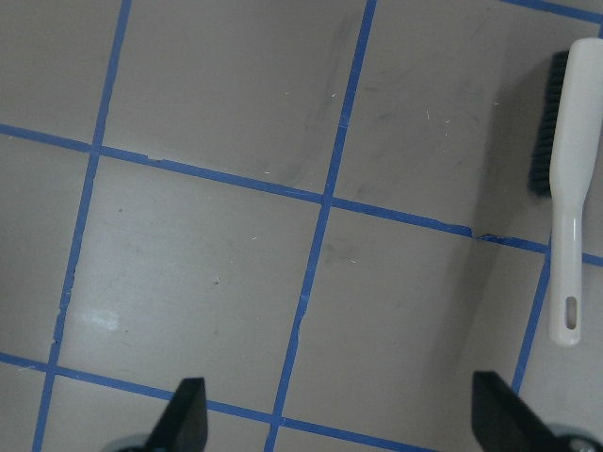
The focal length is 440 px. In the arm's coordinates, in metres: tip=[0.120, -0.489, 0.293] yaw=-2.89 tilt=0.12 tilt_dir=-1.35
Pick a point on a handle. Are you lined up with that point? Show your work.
Handle: pixel (563, 300)
Spot straight below the gripper: (317, 286)
Offset right in the picture ~ 0.207 m
Offset up in the picture ~ -0.008 m
Picture right, in the arm's axes = (cos(yaw), sin(yaw)) = (cos(-2.89), sin(-2.89)) = (-0.969, -0.249)
Picture up, in the arm's axes = (-sin(yaw), cos(yaw)) = (0.249, -0.969)
Move = offset right * picture right + offset up * picture up = 0.207 * (-0.969, -0.249) + (-0.008) * (0.249, -0.969) = (-0.203, -0.044) m
New position = tip + move = (0.120, -0.489) + (-0.203, -0.044) = (-0.083, -0.533) m
Length of the move = sqrt((-0.203)**2 + (-0.044)**2) = 0.208 m
Lined up (within 0.02 m)? 0.208 >= 0.02, so no
